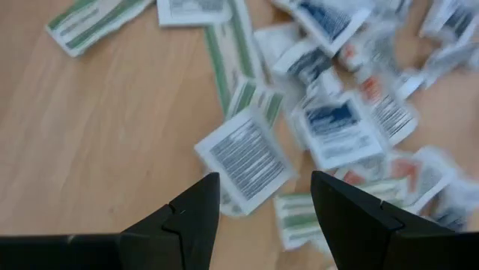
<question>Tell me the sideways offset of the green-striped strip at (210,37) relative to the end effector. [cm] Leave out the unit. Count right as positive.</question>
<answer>-3.2</answer>
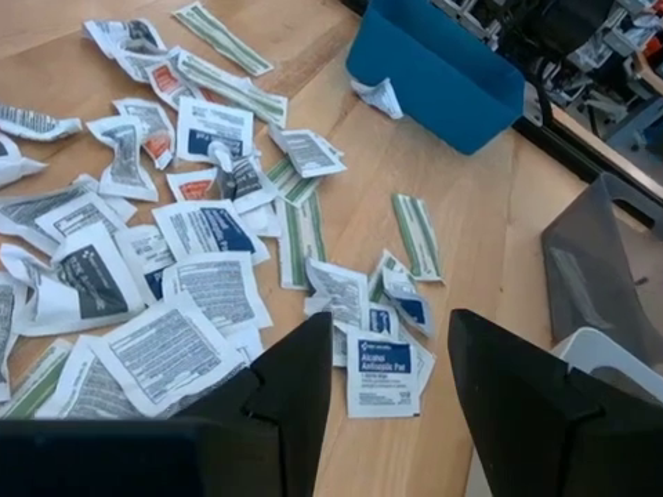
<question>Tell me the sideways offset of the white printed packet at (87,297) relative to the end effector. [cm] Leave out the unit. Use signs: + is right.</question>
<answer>-13.1</answer>
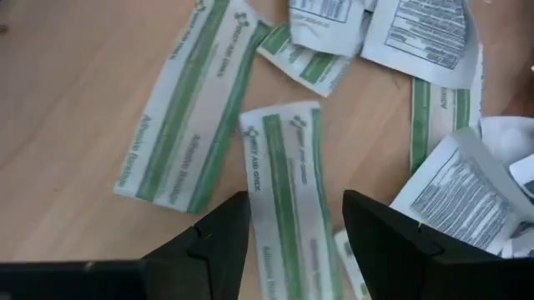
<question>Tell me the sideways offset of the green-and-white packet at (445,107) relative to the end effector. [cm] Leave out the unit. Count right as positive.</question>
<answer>6.4</answer>
